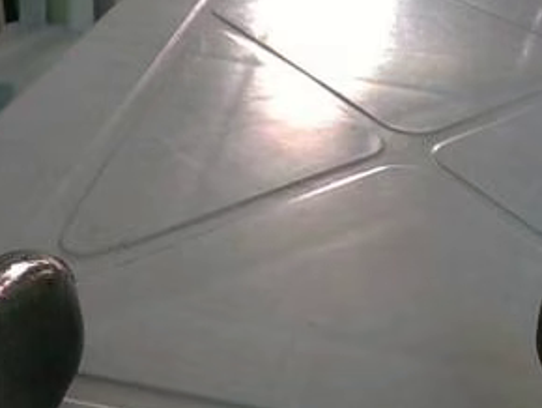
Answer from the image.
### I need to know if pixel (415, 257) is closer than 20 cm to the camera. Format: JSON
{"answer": true}

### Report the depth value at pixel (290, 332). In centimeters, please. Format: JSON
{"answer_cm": 12.4}

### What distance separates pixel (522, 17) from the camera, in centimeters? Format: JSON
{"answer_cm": 30.6}

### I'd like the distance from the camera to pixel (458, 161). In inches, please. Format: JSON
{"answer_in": 7.4}

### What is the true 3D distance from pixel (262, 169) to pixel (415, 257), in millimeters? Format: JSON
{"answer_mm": 42}

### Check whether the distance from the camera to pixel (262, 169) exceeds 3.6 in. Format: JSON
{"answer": true}

